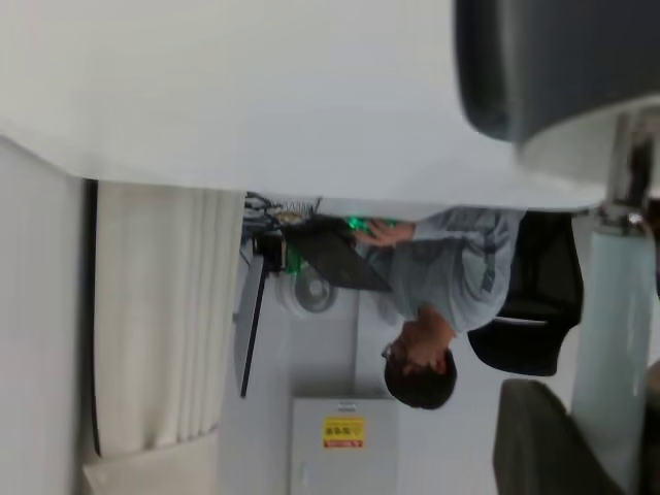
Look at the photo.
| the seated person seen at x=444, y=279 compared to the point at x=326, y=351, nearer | seated person seen at x=444, y=279 |
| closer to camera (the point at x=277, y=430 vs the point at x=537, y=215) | point at x=537, y=215 |
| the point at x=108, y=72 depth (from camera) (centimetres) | 36 |
